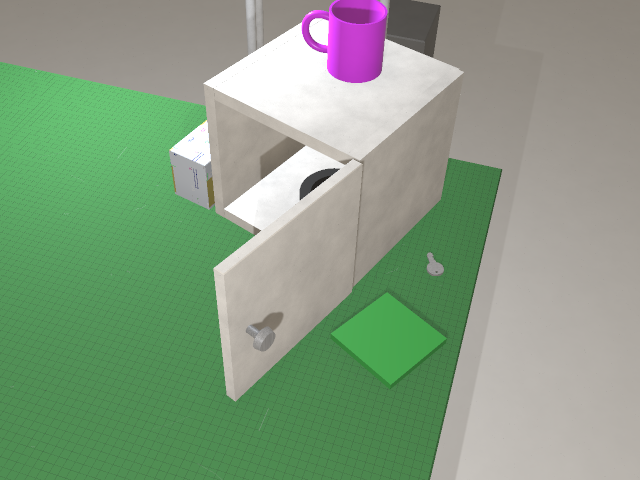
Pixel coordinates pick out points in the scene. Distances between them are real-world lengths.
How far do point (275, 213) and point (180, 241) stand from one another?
14.0 cm

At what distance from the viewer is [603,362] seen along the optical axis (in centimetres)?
180.3

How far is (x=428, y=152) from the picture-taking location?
1028 millimetres

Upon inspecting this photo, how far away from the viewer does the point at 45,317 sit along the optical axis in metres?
0.977

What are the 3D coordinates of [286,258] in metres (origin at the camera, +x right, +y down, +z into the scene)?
(-0.036, 0.020, 0.825)

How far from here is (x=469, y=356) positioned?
1.805 metres

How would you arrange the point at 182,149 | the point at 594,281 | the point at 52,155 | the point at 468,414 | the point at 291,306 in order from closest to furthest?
the point at 291,306, the point at 182,149, the point at 52,155, the point at 468,414, the point at 594,281

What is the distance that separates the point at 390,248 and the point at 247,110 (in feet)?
0.943

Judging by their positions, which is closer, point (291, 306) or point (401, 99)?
point (291, 306)

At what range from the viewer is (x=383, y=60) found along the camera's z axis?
1.016 meters

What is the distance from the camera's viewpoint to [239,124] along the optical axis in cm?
104.0

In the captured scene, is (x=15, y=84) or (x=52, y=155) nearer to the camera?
(x=52, y=155)

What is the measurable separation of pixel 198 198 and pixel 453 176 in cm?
39.4

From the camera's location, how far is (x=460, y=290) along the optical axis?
40.49 inches

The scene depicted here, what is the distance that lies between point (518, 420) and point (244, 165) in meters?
0.946

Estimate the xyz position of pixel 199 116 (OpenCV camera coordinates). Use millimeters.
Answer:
(-202, -207, 1289)

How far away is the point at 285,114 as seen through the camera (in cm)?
92.5
